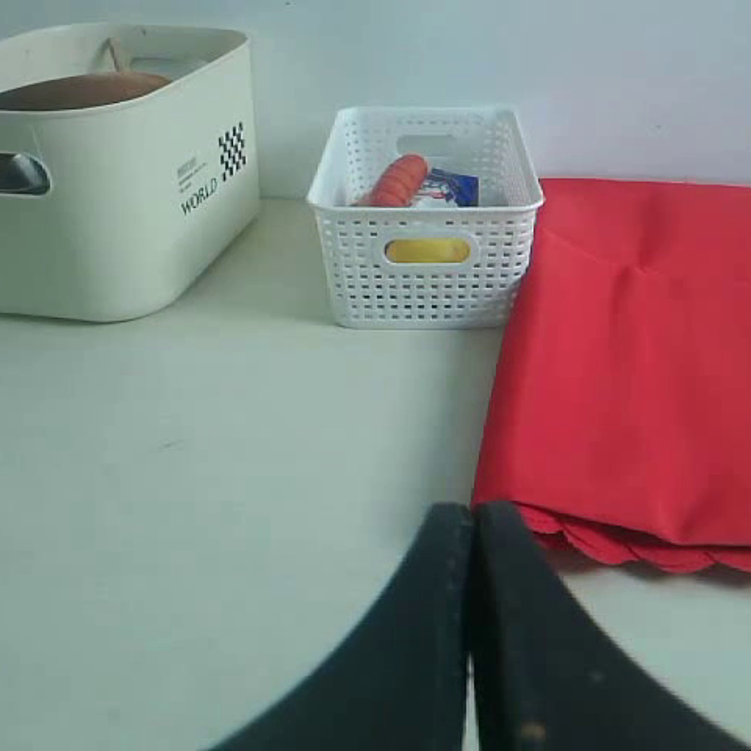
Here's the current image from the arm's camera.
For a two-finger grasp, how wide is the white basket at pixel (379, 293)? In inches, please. 5.2 in
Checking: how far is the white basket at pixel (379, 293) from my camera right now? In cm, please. 49.6 cm
